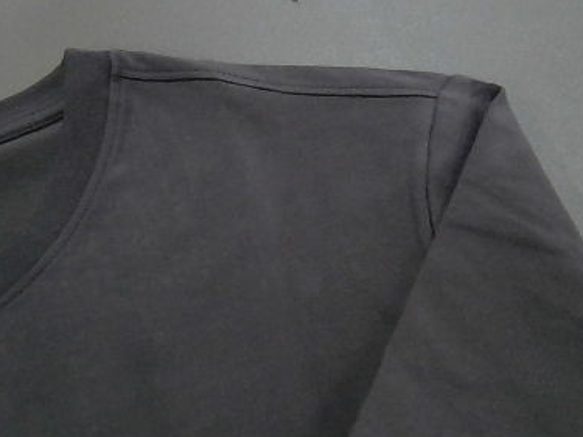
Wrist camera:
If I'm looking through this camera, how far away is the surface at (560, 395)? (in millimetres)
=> 210
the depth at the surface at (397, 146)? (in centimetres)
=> 26.1
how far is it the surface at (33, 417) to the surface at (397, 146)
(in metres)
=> 0.153
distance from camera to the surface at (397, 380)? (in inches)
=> 8.6
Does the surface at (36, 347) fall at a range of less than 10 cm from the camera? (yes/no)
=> No
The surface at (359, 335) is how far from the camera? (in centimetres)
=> 22.9
